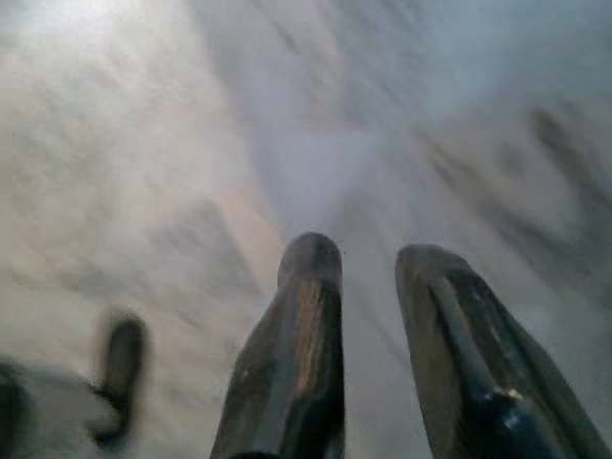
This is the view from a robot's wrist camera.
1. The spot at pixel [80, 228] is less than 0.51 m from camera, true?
No.
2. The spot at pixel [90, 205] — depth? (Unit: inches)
~25.9 in.
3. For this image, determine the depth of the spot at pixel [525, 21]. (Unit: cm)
~88.0 cm.
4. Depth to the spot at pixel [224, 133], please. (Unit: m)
~0.671 m.
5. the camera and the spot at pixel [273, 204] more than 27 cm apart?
Yes.
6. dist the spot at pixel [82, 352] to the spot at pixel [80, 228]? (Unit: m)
~0.188 m.
